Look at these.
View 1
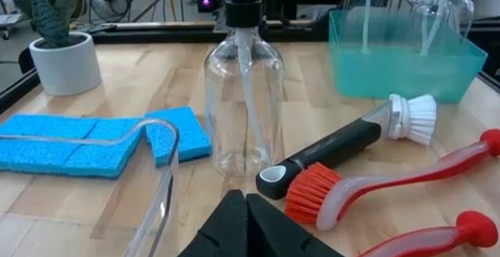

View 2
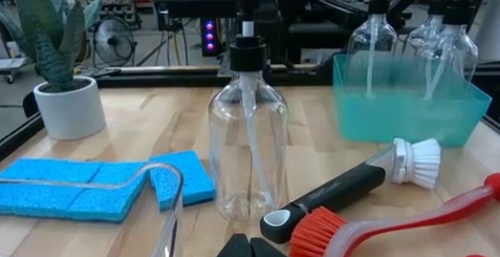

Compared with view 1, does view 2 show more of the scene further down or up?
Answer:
Up
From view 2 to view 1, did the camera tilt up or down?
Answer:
Down
